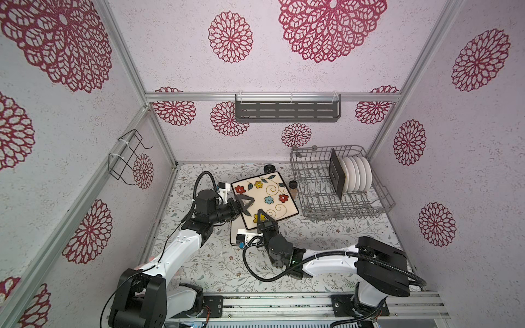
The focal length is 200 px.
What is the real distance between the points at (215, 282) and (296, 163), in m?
0.772
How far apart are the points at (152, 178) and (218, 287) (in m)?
0.635
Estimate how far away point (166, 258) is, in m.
0.483
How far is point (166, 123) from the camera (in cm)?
106.2
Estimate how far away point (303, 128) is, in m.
1.119
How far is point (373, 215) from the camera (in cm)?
99.1
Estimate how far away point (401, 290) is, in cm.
43.9
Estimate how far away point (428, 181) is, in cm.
83.2
